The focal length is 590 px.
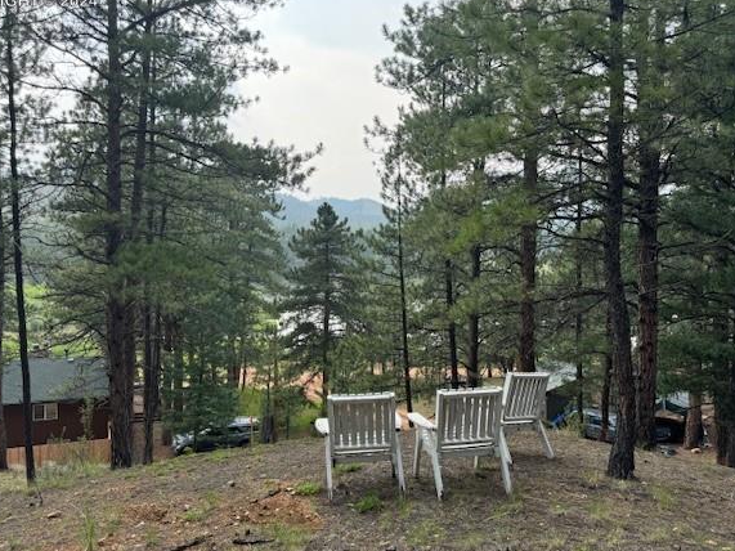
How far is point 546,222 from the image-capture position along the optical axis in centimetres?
571

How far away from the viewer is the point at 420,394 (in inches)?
612

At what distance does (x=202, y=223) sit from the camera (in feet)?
40.8

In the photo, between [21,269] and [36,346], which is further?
[36,346]

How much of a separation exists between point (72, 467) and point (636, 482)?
8998 millimetres

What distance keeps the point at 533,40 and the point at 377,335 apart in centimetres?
1284

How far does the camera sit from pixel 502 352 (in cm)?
1388

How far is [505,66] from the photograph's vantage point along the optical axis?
7946 millimetres

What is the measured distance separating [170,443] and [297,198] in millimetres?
13892

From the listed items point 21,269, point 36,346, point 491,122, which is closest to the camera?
point 491,122

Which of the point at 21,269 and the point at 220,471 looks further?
the point at 21,269

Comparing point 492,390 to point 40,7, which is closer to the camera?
point 492,390

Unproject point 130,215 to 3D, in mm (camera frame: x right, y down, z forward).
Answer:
(-3666, -926, 8966)

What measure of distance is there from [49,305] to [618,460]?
14381 mm

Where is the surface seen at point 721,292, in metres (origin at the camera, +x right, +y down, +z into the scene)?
(5.54, 0.27, 9.35)

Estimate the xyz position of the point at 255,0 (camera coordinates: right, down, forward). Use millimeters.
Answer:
(-1723, -4223, 8935)

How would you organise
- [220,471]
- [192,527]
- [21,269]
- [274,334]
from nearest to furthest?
[192,527], [220,471], [21,269], [274,334]

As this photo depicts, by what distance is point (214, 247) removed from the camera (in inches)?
477

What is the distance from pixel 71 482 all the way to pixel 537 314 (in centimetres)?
695

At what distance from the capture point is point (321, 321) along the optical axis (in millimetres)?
20458

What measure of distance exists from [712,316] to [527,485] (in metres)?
6.46

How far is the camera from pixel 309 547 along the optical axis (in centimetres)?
361

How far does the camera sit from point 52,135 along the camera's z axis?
9247mm
